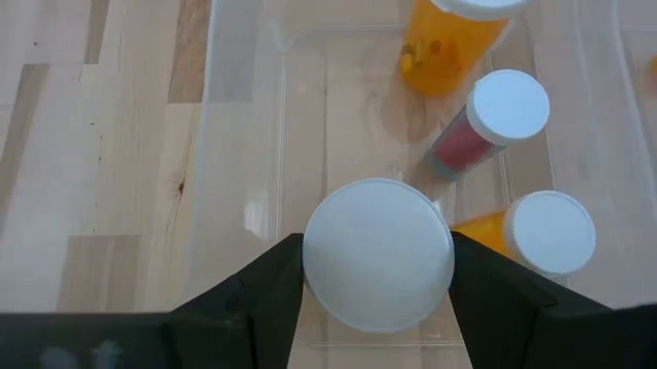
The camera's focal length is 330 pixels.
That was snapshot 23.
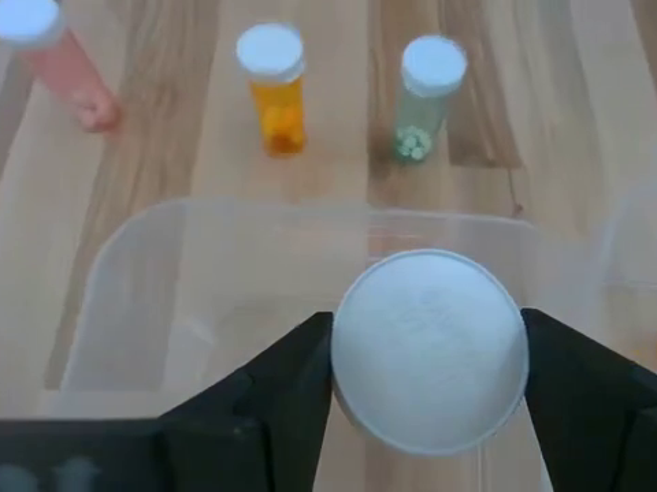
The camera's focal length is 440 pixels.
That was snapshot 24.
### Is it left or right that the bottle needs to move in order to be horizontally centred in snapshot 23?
Left.

